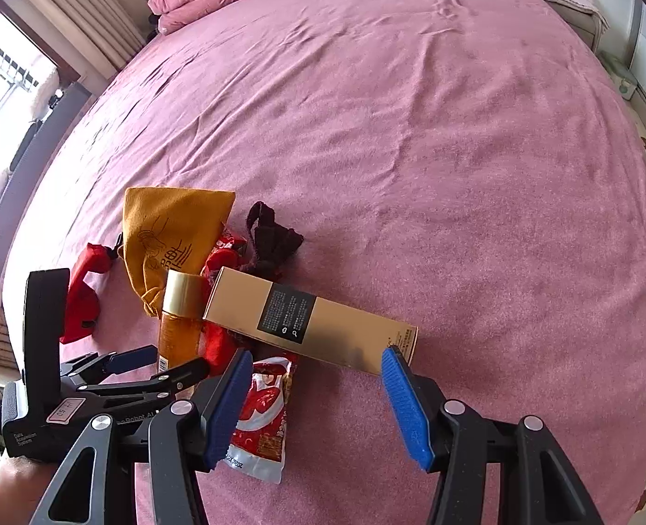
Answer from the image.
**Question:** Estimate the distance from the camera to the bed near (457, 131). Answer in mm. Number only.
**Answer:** 239

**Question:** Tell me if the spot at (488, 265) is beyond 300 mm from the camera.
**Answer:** no

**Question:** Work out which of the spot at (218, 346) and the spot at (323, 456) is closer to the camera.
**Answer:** spot at (323, 456)

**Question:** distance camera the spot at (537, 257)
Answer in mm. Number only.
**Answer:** 179

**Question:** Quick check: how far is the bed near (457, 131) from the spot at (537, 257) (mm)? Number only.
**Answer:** 143

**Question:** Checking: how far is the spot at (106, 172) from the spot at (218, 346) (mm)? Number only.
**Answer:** 530

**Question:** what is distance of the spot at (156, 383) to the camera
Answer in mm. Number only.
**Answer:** 148

